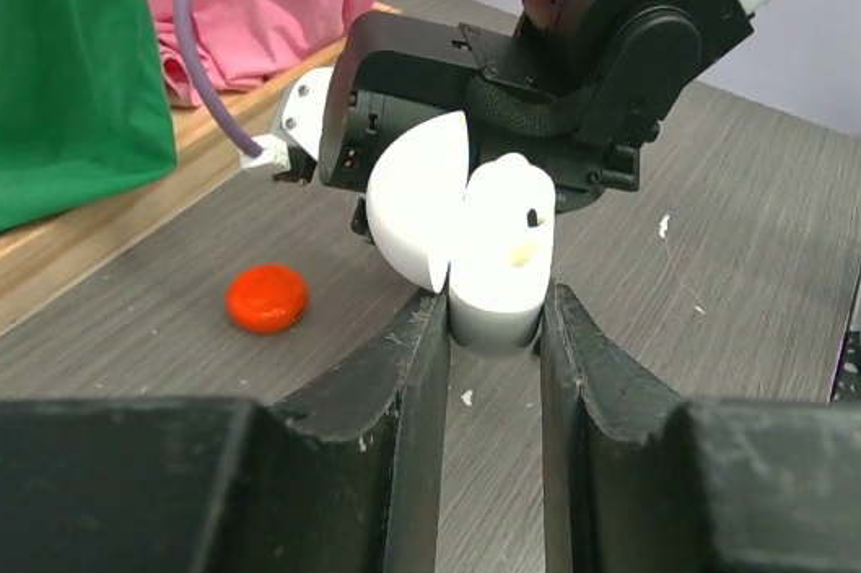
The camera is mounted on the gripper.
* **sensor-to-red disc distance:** 396 millimetres
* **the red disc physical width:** 49 millimetres
